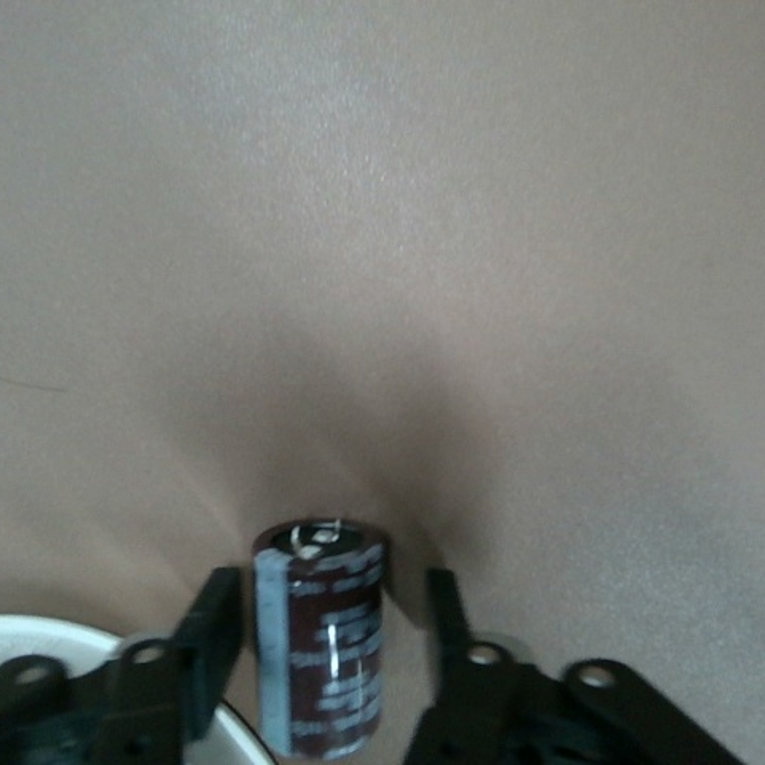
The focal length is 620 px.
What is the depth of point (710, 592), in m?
0.15
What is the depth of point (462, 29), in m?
0.14
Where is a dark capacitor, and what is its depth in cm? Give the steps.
Position in the image: (319, 639)
Edges: (255, 639), (381, 639)
Size in the image = 381 - 255 = 126 px
Physical size: about 2.9 cm
Distance = focal length * physical size / size in the image = 620 * 2.9 / 126 = 14.3 cm
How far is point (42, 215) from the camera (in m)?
0.15
